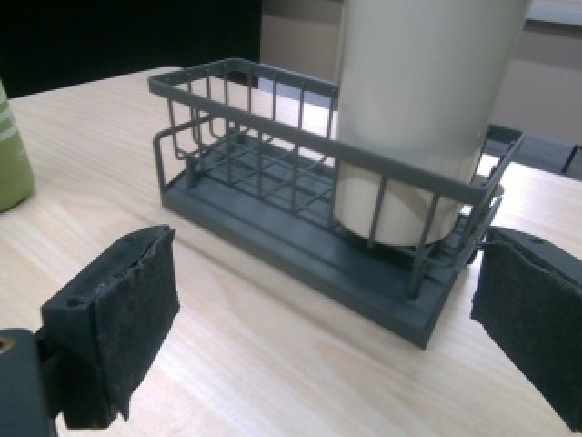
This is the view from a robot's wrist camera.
Q1. Quick one: depth of the surface at (x=270, y=170)?
A) 322 mm
B) 635 mm
A1. A

Q2. The surface at (x=381, y=275): more than 110 mm from the lens or not?
A) Yes
B) No
A2. A

Q3. What is the distance between the surface at (x=381, y=275) and the surface at (x=270, y=170), measured point to point?
A) 129 mm
B) 203 mm
C) 82 mm
D) 52 mm
A3. A

